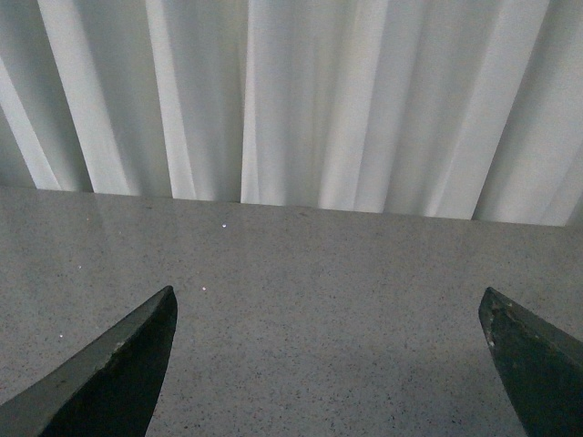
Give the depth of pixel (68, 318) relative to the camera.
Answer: 17.0 inches
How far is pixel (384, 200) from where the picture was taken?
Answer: 26.8 inches
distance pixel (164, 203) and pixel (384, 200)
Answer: 16.1 inches
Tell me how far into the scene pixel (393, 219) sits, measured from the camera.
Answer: 25.6 inches
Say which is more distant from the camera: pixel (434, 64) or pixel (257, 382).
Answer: pixel (434, 64)
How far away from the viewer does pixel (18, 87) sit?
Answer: 22.7 inches
